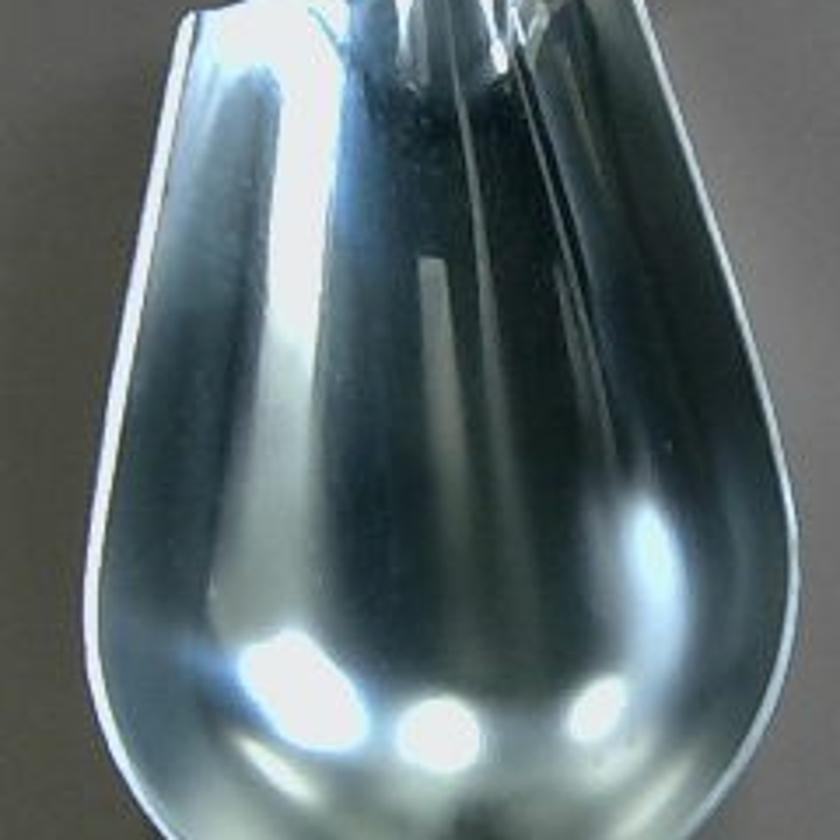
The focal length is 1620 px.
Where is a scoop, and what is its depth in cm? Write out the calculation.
Location: (446, 572)
Opposite edges: (89, 600), (796, 600)
Size in the image = 796 - 89 = 707 px
Real size ≈ 10.5 cm
Depth = focal length × real size / size in the image = 1620 × 10.5 / 707 = 24.1 cm
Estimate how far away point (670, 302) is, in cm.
24.9
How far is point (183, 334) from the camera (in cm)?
25.1
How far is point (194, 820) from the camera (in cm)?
22.7
